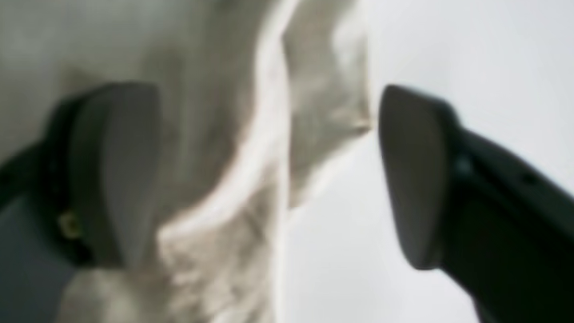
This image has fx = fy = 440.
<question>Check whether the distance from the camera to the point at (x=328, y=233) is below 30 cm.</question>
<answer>Yep.</answer>
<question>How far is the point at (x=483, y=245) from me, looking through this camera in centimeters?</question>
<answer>8.0 cm.</answer>
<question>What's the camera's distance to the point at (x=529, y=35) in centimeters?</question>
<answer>20.8 cm.</answer>
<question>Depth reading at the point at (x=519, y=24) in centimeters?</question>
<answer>20.7 cm.</answer>
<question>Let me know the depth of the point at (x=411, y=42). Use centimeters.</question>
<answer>19.7 cm.</answer>
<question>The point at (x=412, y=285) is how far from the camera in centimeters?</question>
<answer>20.6 cm.</answer>
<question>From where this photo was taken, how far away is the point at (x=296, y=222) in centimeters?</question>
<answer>19.1 cm.</answer>
